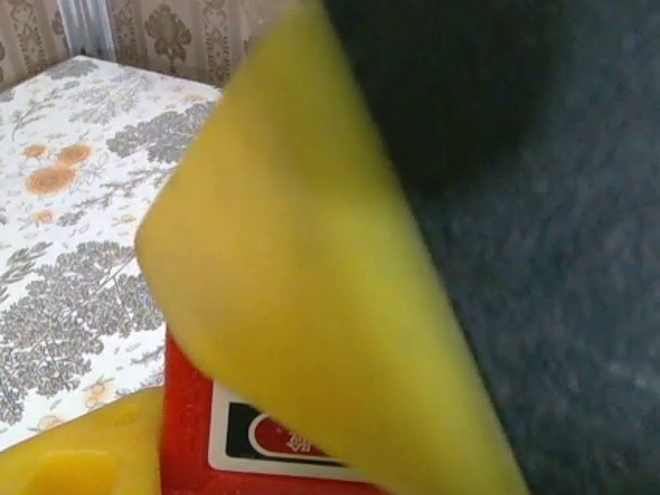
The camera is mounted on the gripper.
Does the gap between the lens and the red padlock @ 269,447 exceed 1in?
Answer:
yep
Does the gap between the lens and the spot at pixel 216,366 exceed 4in?
Answer:
nope
Does the gap between the lens and the spot at pixel 6,377 exceed 10in?
Answer:
yep
Does the gap between the lens and the spot at pixel 2,219 exceed 8.9in?
Answer:
yep
Does the gap between the lens and the spot at pixel 137,278 exceed 27in?
Answer:
nope
Does the gap between the lens and the spot at pixel 31,353 exceed 25in?
Answer:
nope
Tell me the distance from the viewpoint to the spot at pixel 101,13. Measure in inches.
Answer:
Roughly 28.1in.
Can you tell if the spot at pixel 126,235 is more than 7in away from the camera?
Answer:
yep
